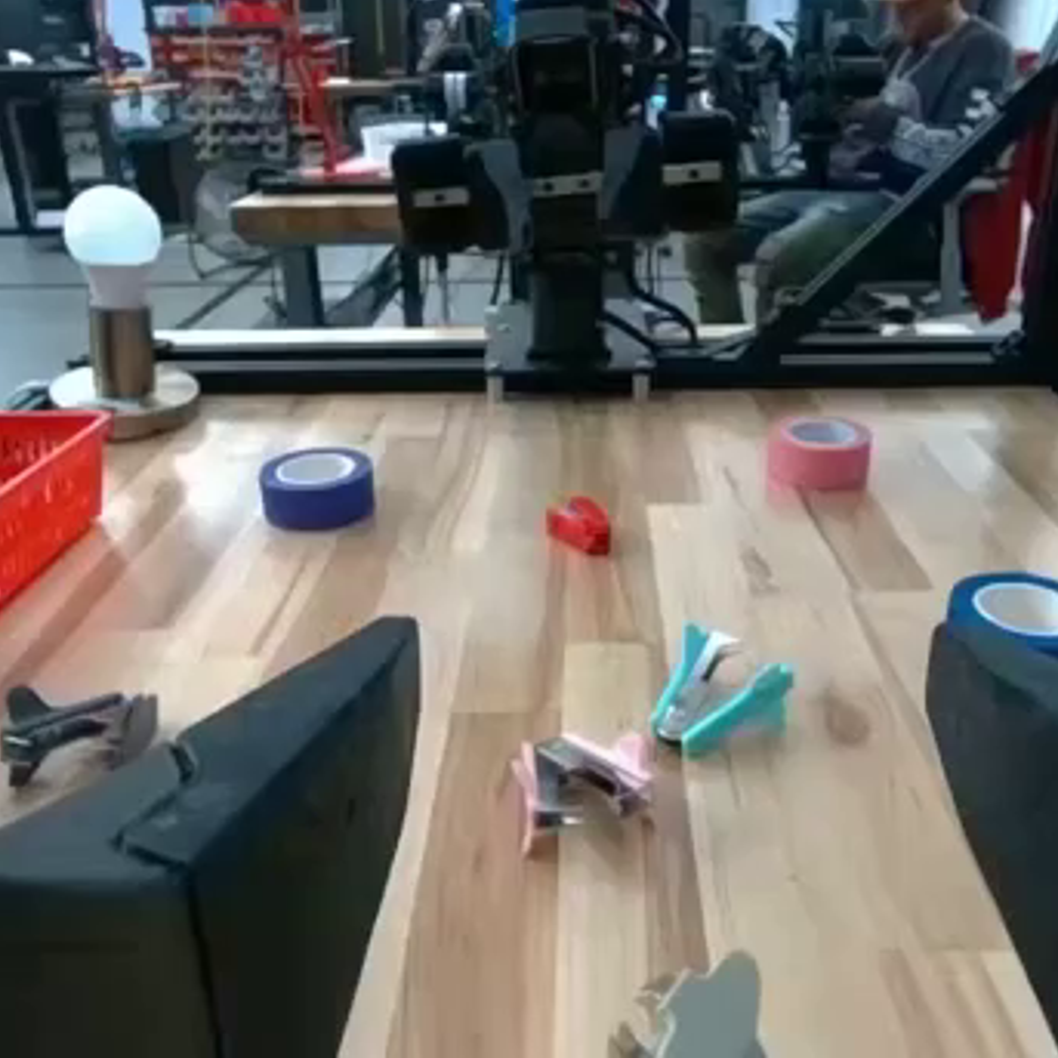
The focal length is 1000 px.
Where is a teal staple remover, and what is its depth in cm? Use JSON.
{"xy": [695, 717], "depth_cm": 38.4}
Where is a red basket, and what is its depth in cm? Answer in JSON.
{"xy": [16, 498], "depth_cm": 46.8}
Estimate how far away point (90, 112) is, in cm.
415.8
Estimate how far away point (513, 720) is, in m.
0.39
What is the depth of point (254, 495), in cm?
58.6
